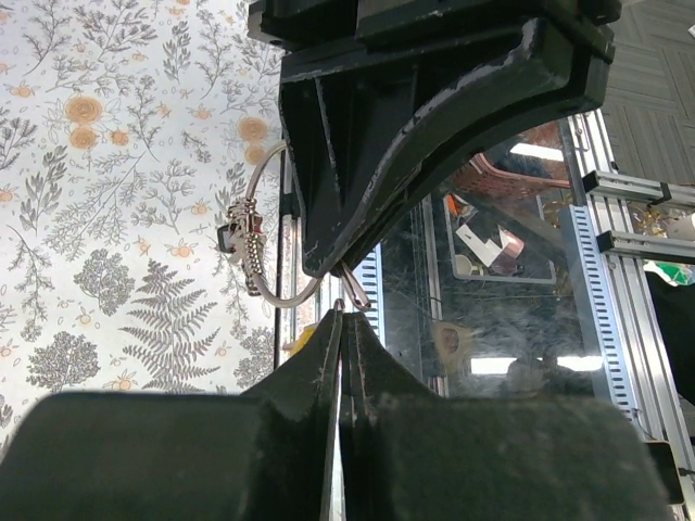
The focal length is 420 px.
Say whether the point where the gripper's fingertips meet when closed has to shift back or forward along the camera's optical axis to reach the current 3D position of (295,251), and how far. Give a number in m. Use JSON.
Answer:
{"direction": "forward", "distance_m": 0.380}

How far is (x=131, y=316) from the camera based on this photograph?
450mm

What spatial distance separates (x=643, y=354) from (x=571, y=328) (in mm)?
133

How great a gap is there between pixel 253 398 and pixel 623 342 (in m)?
0.744

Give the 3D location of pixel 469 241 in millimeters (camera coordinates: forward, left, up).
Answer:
(613, -174, 36)

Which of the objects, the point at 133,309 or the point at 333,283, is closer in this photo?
the point at 133,309

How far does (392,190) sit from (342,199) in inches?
0.86

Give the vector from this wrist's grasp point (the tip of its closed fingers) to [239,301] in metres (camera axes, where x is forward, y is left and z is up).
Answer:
(0.338, 0.124, -0.022)

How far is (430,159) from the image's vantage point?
0.477 ft

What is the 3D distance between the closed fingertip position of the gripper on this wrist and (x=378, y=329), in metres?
0.382

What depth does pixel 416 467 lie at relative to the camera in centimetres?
3.0

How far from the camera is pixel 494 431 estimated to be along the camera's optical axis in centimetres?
3.2

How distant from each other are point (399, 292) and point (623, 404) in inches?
14.64

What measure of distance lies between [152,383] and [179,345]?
46 mm

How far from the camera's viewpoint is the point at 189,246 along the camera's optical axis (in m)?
0.493

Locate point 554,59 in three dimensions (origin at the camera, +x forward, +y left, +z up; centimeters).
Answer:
(9.9, -4.8, 4.9)

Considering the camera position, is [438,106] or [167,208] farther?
[167,208]

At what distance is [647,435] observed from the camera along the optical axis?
59.2cm

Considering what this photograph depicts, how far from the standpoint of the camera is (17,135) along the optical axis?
0.479 meters

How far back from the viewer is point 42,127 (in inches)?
19.28

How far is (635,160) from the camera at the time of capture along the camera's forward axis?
6.890 ft

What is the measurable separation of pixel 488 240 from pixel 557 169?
221 millimetres

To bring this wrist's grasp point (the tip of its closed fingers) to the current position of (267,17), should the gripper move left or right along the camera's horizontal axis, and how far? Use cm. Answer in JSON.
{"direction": "left", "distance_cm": 2.3}

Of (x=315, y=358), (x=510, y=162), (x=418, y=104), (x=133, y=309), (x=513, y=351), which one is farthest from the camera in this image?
(x=510, y=162)

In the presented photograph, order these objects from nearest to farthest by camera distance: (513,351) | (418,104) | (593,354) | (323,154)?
(418,104) → (323,154) → (513,351) → (593,354)

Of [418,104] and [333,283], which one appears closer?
[418,104]

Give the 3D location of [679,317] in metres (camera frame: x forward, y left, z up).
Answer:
(0.683, -0.539, -0.084)
